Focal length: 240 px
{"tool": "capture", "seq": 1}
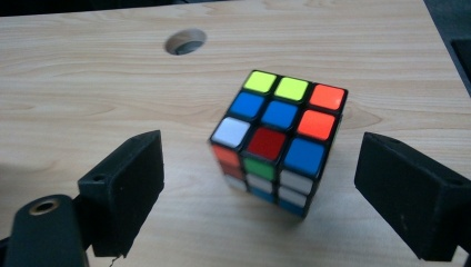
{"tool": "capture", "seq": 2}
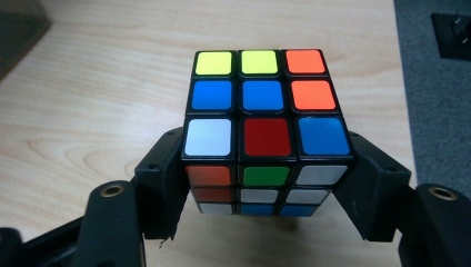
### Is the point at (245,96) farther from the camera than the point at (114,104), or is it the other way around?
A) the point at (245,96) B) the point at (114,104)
B

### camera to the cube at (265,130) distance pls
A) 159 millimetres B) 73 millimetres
B

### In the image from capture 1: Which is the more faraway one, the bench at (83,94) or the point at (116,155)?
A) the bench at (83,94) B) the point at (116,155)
A

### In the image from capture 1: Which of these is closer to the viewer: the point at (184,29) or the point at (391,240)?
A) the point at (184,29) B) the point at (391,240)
B

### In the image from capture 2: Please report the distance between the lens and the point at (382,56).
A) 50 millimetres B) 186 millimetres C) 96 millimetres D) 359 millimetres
B

